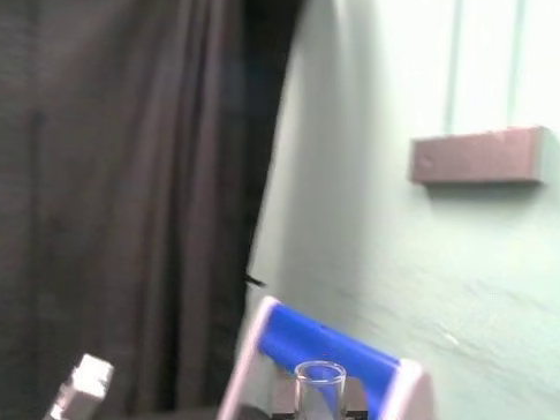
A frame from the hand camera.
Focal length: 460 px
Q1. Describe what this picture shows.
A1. A clear glass vessel stands at the bottom in front of a blue and white object, with a dark curtain on the left and a pale green wall with a brownish box on the right.

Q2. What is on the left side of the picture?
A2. It is a dark curtain hanging in folds.

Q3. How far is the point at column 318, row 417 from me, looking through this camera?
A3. 14.7 cm

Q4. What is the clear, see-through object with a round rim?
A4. A glass tube or similar vessel

